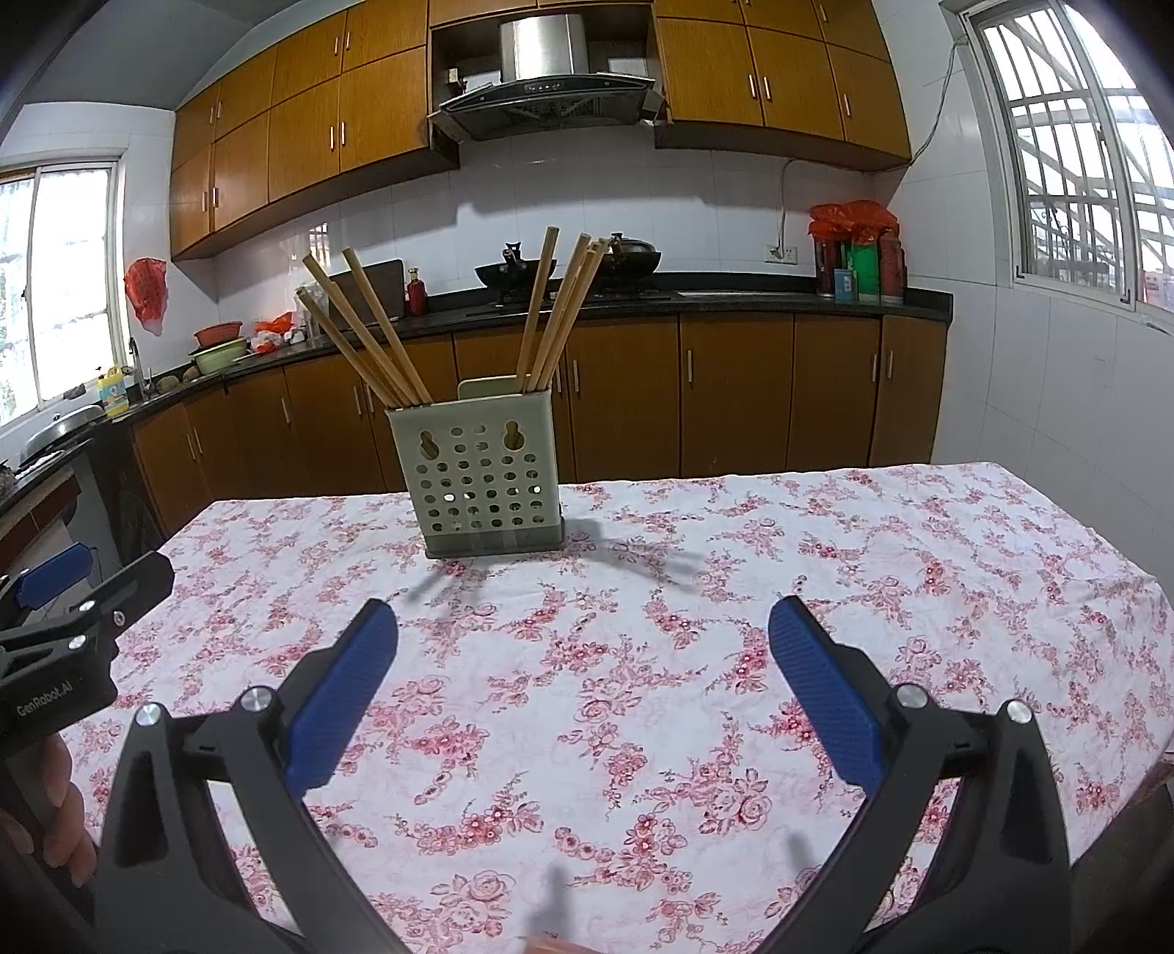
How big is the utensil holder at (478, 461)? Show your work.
Actual span ≈ 15.3 cm
Edges: (466, 381), (484, 554)
Apparent span = √((484 − 466)² + (554 − 381)²) = 174 px
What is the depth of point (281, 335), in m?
1.834
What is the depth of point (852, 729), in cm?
6.6
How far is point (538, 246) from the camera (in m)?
1.779
